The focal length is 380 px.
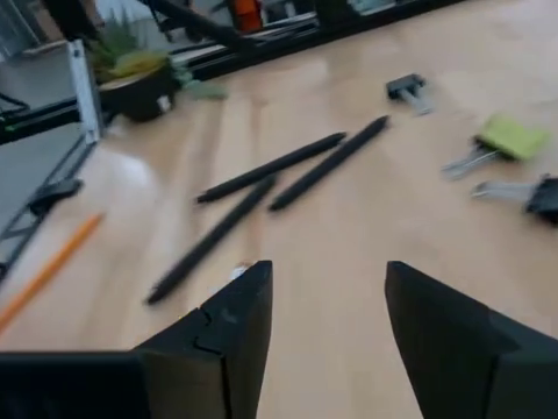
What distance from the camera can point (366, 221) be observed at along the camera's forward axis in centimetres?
25.4

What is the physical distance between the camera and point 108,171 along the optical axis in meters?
0.44

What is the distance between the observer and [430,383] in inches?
3.04

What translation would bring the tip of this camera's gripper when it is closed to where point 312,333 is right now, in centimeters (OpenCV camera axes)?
(0.4, 4.8, 9.5)

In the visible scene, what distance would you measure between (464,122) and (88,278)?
327mm

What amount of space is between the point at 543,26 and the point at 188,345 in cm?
49.5

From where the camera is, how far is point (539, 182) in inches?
8.58

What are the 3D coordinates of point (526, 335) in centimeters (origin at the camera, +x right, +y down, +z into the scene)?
(4.2, 2.1, 6.1)

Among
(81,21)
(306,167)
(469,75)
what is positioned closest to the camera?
(306,167)

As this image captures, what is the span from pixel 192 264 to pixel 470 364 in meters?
0.23

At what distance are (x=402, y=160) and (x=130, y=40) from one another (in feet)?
1.37

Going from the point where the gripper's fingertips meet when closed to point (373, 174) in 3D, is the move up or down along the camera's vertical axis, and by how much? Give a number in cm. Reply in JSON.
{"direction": "up", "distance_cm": 4.7}

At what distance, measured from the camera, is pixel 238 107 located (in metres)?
0.47

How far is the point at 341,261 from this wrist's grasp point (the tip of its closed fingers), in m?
0.13

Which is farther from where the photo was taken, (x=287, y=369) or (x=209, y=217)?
(x=209, y=217)

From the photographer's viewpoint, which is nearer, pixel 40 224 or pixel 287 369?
pixel 287 369

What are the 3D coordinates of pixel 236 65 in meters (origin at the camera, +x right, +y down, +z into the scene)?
(-0.064, -0.217, 0.571)

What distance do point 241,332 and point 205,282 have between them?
0.647 feet

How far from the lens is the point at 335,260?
237mm

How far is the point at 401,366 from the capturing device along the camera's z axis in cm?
17.5

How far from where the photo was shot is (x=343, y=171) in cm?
30.4

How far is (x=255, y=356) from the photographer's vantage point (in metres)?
0.08

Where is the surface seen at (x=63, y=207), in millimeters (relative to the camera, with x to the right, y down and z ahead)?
(-228, -2, 404)

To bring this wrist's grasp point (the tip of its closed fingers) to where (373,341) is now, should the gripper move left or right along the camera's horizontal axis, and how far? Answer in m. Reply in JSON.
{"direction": "right", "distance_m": 0.034}

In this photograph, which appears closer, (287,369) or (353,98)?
(287,369)

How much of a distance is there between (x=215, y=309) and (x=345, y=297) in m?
0.15

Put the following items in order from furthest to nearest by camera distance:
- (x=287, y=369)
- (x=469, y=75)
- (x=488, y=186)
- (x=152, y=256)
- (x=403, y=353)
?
(x=469, y=75)
(x=152, y=256)
(x=488, y=186)
(x=287, y=369)
(x=403, y=353)
